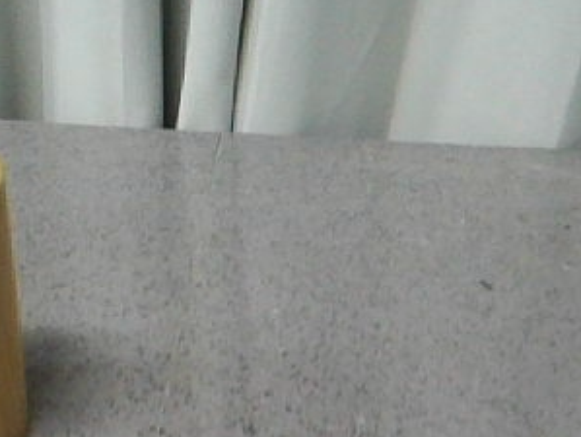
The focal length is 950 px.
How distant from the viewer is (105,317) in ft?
1.645

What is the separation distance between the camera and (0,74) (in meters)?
0.726

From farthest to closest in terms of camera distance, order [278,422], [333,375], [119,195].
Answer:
[119,195]
[333,375]
[278,422]

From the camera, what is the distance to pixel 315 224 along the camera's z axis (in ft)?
1.978

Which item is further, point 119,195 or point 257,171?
point 257,171

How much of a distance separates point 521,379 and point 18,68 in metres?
0.453

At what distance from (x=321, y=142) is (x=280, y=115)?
37mm

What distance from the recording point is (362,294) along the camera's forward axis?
0.538 meters

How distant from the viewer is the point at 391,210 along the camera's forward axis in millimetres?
624

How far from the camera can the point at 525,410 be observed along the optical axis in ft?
1.516

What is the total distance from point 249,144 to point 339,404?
285 millimetres

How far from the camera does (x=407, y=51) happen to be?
0.724 metres

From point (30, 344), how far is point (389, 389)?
0.181 meters

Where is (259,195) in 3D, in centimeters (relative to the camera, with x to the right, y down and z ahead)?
(-2.0, -1.5, 63.1)

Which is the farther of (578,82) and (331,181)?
(578,82)

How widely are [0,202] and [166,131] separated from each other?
0.357m

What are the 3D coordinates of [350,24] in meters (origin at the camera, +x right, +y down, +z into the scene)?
(0.041, -0.137, 0.695)

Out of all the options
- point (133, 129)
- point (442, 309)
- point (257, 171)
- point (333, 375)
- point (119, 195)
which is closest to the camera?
point (333, 375)

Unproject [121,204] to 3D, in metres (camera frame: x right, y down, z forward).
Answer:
(-0.109, -0.009, 0.609)

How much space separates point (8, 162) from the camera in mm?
650

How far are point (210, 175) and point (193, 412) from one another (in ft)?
0.795

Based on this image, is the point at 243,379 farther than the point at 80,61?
No

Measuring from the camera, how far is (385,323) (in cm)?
51.5
